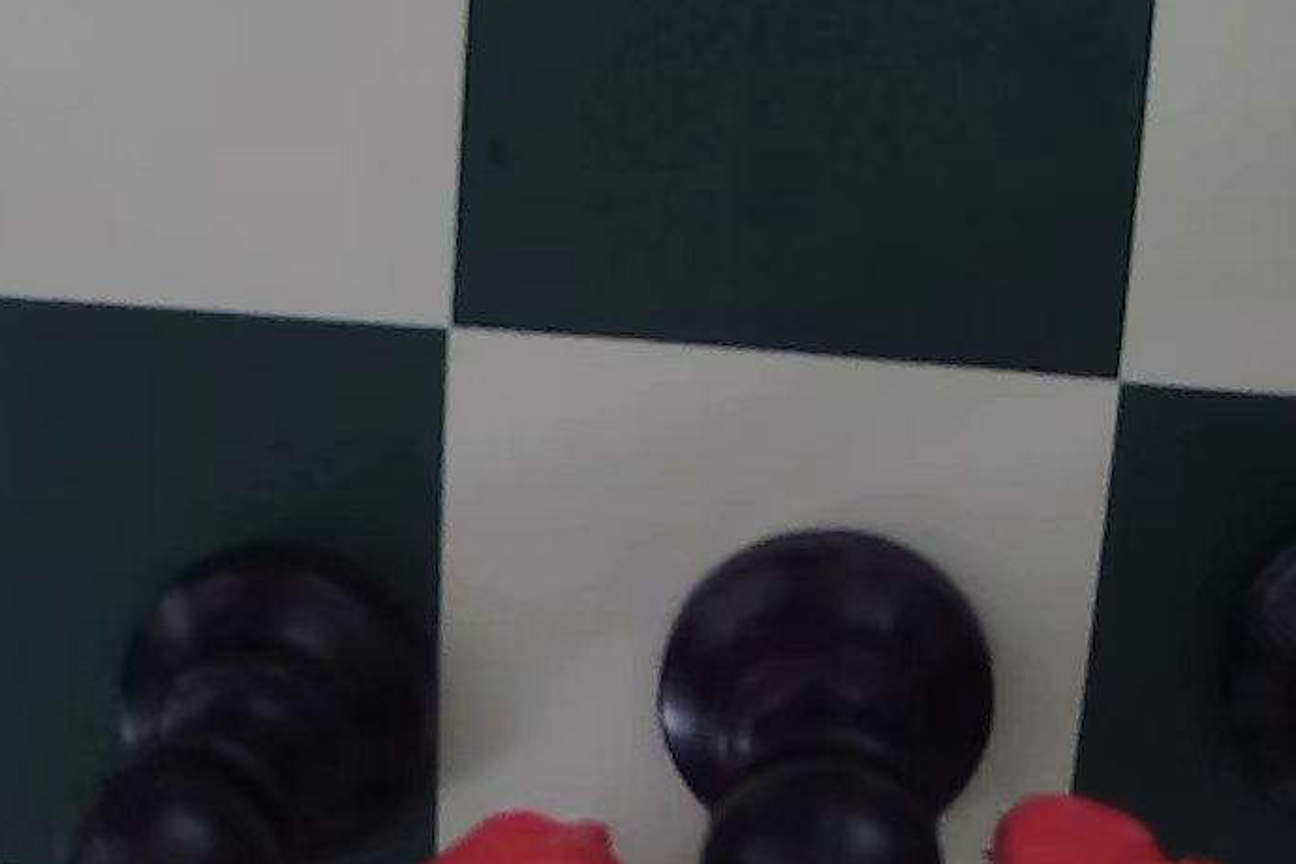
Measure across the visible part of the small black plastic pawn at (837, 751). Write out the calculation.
Real size ≈ 1.6 cm
Opposite edges: (691, 787), (991, 715)
Size in pixels = √((991 - 691)² + (787 - 715)²) = 309 px
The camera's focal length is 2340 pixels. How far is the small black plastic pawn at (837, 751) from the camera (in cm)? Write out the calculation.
Depth = focal length · real size / size in pixels = 2340 · 1.6 / 309 = 12.1 cm
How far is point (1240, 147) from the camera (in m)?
0.120
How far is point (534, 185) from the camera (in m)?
0.122
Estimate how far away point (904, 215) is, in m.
0.122
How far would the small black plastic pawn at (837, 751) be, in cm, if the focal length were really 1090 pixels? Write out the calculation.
Depth = focal length · real size / size in pixels = 1090 · 1.6 / 309 = 5.6 cm
